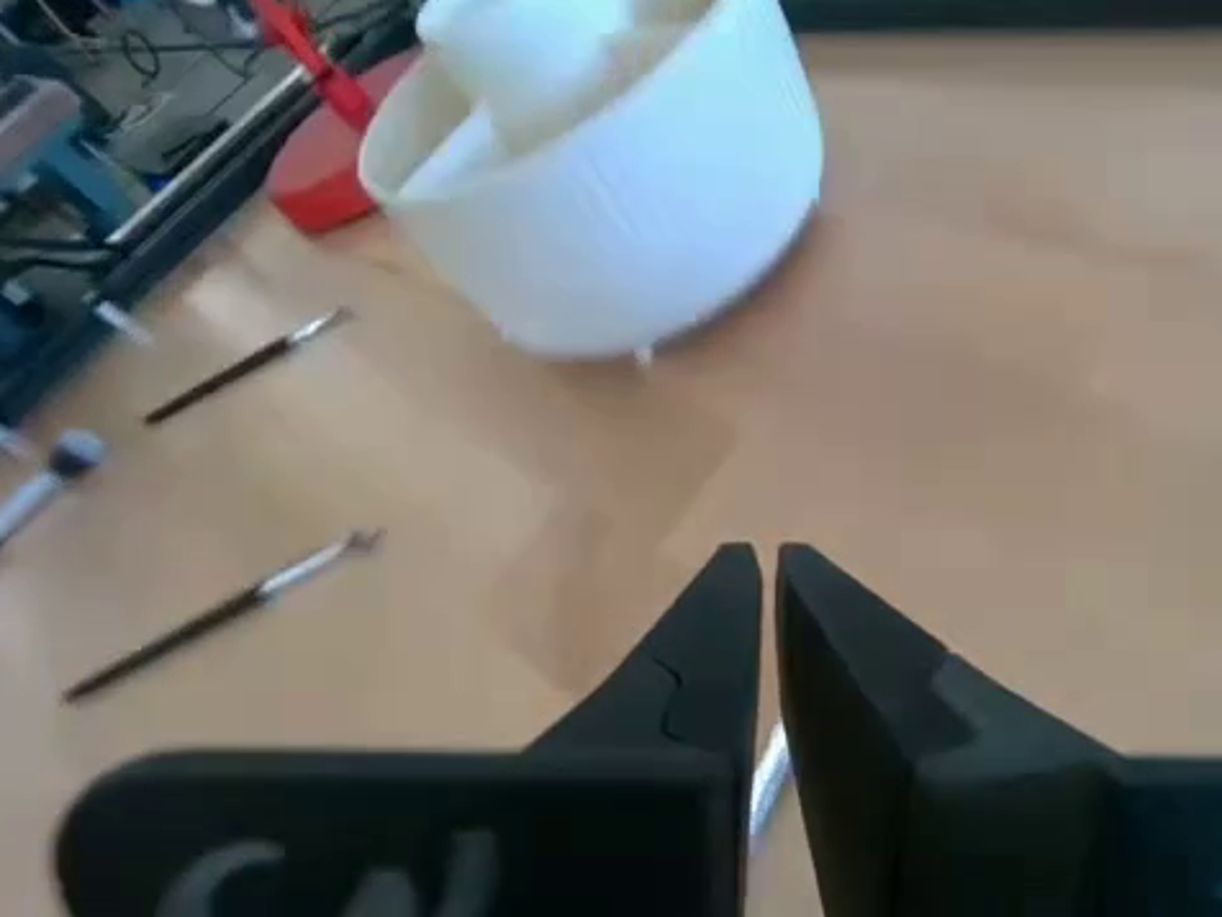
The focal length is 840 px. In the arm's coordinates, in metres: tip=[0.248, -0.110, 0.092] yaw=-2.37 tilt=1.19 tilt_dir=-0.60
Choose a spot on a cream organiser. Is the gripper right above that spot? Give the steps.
Cream organiser: at (607, 183)
Where the gripper would land: (962, 843)
Gap right in the image ≈ -0.045 m
Gap up in the image ≈ 0.161 m
Image right, in the arm's axes = (cos(yaw), sin(yaw)) = (cos(-2.37), sin(-2.37)) = (-0.717, -0.697)
Image up, in the arm's axes = (-sin(yaw), cos(yaw)) = (0.697, -0.717)
Move = gap right · image right + gap up · image up = -0.045 · (-0.717, -0.697) + 0.161 · (0.697, -0.717) = (0.144, -0.084) m
Target = tip + move = (0.248, -0.110) + (0.144, -0.084) = (0.392, -0.194) m
Length of the move = √(0.144² + (-0.084)²) = 0.167 m
Lined up (within 0.02 m)? 0.167 ≥ 0.02, so no
